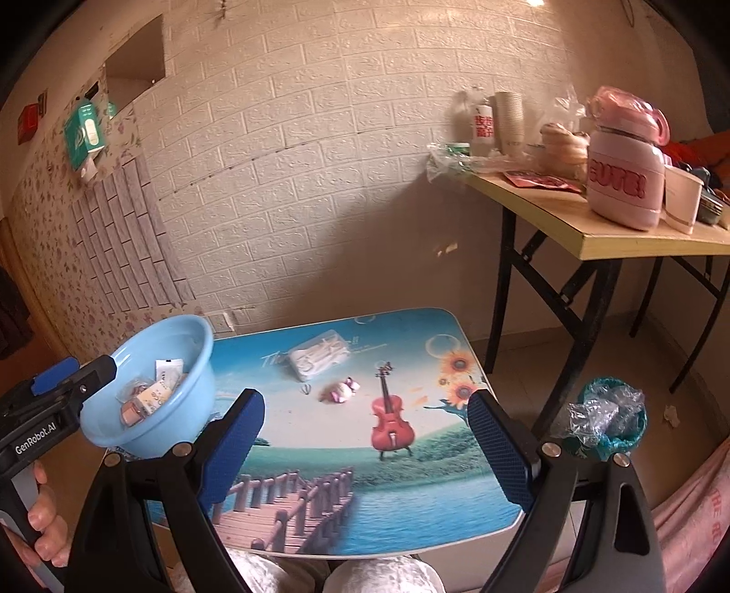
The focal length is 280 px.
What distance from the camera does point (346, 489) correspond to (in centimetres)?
23.1

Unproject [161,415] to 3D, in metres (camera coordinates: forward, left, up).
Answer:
(0.215, 0.208, -0.104)

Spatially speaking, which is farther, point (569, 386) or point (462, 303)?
point (462, 303)

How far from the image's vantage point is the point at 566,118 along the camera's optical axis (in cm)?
38.5

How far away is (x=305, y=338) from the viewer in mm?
447

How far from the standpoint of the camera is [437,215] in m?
0.76

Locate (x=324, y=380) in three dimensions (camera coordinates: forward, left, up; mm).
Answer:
(362, 55, -90)

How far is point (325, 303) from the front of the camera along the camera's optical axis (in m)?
0.93

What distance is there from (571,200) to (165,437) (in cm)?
58.0

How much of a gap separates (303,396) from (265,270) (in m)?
0.62

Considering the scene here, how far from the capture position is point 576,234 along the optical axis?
7.67 inches

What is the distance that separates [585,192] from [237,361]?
629mm

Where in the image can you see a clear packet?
[319,355]

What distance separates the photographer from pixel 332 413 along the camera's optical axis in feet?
1.03

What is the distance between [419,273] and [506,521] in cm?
76.4

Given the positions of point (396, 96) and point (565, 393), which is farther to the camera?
point (396, 96)

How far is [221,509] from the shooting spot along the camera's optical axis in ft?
0.70

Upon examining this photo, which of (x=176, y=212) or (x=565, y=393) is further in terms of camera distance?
(x=176, y=212)
